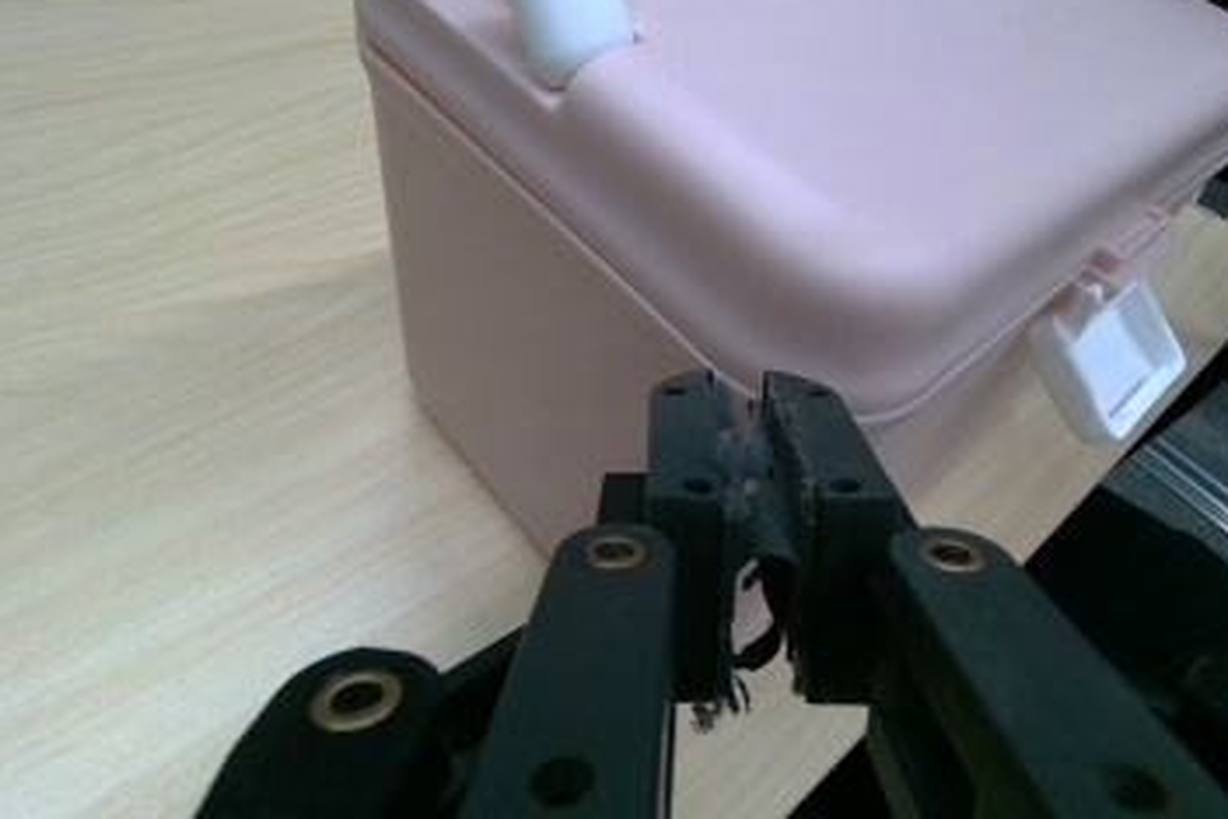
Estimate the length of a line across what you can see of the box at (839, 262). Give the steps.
True span ≈ 18.5 cm
Endpoints: (397, 262), (1152, 262)
Span in pixels = 1152 − 397 = 755 px
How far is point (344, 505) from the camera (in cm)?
23.3
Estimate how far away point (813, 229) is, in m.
0.11
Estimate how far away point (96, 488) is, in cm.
22.2
